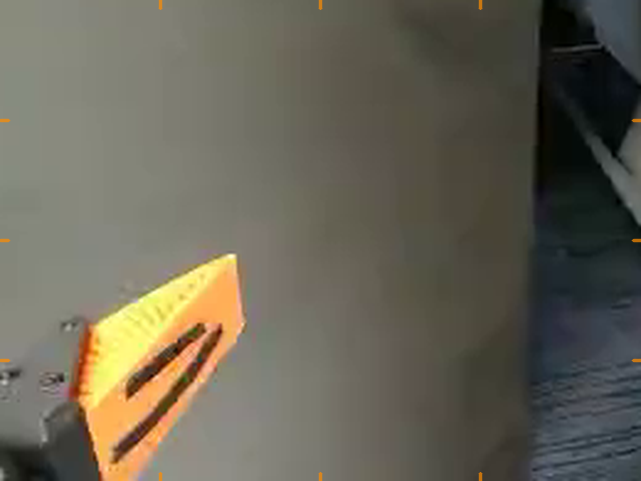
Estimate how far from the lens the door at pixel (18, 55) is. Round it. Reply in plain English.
The door at pixel (18, 55) appears at a camera distance of 12 inches.

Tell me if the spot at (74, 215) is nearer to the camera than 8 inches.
no

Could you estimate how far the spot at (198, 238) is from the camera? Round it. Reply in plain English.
Relative to the camera, the spot at (198, 238) sits at a depth of 16 inches.

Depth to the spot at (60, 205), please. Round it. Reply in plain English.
The spot at (60, 205) appears at a camera distance of 14 inches.

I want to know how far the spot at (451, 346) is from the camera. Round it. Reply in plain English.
Relative to the camera, the spot at (451, 346) sits at a depth of 26 inches.

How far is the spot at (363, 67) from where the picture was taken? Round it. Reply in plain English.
The spot at (363, 67) has a depth from the camera of 16 inches.

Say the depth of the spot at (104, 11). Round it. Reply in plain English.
The estimated depth of the spot at (104, 11) from the camera is 12 inches.

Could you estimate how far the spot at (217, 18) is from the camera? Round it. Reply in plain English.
From where the picture was taken, the spot at (217, 18) is about 13 inches away.

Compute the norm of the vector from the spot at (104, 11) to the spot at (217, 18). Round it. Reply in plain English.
In the real scene, the spot at (104, 11) and the spot at (217, 18) are separated by 2 inches, point to point.

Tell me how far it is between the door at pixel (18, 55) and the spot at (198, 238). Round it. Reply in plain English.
As the crow flies, the door at pixel (18, 55) to the spot at (198, 238) is 6 inches.

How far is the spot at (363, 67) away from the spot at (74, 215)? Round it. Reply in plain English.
The actual distance between the spot at (363, 67) and the spot at (74, 215) is close to 8 inches.

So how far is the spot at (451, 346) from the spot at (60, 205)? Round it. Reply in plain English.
distance from the spot at (451, 346) to the spot at (60, 205) is roughly 17 inches

